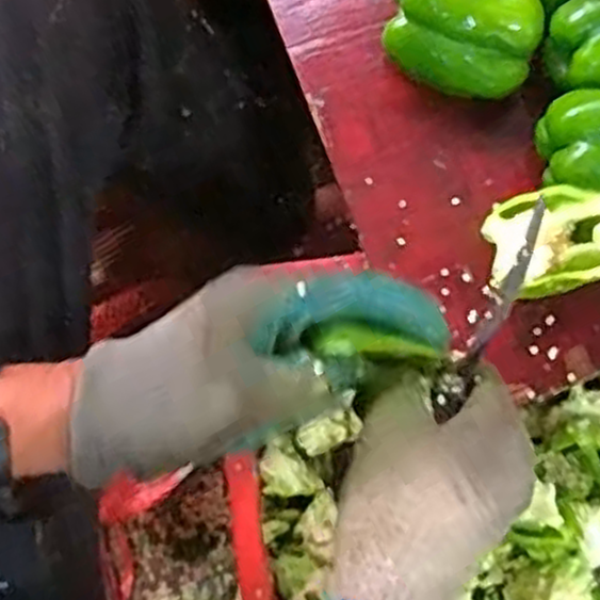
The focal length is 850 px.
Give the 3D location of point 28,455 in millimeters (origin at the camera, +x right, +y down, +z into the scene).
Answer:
(-118, 67, 397)

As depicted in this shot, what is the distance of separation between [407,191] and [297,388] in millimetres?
190

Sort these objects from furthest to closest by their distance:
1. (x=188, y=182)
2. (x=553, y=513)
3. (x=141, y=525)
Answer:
(x=141, y=525), (x=188, y=182), (x=553, y=513)

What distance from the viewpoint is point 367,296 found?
411 mm

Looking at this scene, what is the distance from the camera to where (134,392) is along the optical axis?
0.394 m

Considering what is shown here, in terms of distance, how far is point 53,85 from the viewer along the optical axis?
1.444ft

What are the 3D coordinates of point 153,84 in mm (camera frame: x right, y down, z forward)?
(-90, -133, 523)

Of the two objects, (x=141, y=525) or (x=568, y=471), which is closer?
(x=568, y=471)

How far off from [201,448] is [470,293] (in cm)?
20.3

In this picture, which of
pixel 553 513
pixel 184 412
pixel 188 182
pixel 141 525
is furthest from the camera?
pixel 141 525

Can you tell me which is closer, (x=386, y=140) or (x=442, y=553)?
(x=442, y=553)

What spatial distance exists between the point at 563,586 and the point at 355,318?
0.238 meters

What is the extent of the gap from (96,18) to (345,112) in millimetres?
174

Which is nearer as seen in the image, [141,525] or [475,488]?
[475,488]

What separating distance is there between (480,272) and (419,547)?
0.620ft

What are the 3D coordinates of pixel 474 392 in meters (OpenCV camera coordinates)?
(0.091, 0.047, 0.441)

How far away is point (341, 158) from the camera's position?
21.41 inches

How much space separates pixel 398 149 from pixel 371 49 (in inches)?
2.93

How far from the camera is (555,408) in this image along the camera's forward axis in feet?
1.916

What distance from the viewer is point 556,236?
47.4cm

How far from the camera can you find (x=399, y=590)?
38.8cm

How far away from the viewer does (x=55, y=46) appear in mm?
439

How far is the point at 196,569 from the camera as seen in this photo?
80.2cm
